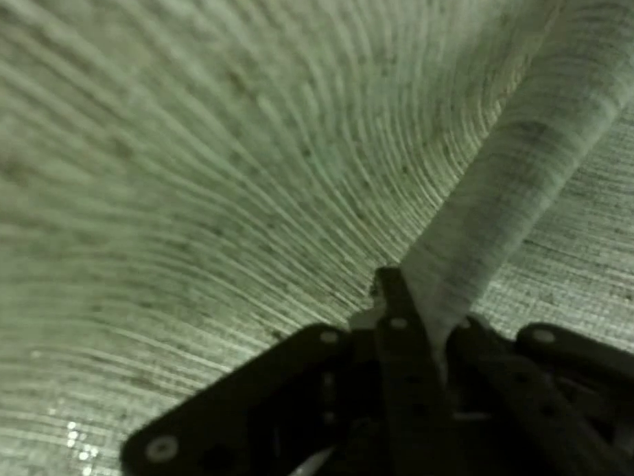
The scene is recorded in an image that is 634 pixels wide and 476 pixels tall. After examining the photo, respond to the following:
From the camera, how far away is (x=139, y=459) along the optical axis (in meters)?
0.083

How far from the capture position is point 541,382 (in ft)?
0.321

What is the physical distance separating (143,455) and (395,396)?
45mm

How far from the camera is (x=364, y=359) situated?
0.123 meters

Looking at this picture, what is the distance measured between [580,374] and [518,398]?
0.027m

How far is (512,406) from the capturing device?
9.1 centimetres

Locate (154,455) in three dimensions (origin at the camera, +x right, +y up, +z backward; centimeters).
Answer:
(-2.7, -3.7, -8.4)

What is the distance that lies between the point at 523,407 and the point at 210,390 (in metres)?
0.059

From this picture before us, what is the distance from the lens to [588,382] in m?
0.110

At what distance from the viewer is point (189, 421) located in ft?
0.303

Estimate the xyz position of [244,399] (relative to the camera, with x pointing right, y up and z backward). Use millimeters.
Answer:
(-14, -32, -98)

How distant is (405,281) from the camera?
154 millimetres

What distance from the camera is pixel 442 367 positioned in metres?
0.120

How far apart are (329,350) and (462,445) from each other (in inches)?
1.66

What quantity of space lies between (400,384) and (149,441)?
0.047 m

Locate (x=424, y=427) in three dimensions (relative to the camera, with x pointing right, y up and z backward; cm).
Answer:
(1.8, -3.2, -8.4)

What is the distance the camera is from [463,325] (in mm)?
127

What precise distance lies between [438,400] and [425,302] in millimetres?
52
